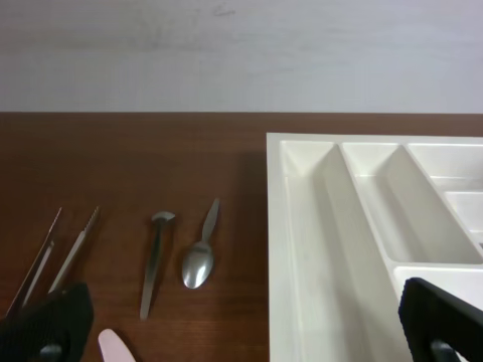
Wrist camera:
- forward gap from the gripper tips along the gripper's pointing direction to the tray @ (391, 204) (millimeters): 273
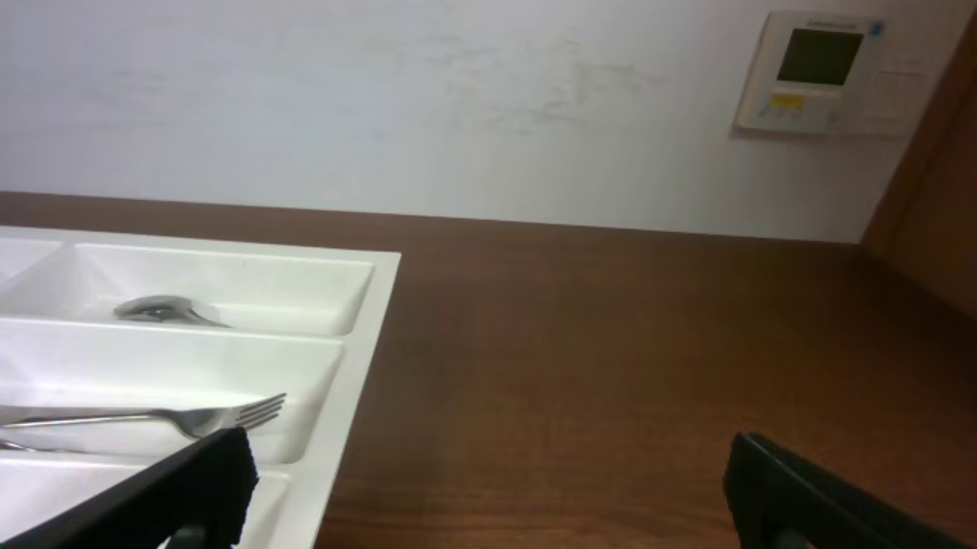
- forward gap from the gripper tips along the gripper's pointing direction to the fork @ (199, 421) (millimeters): 167
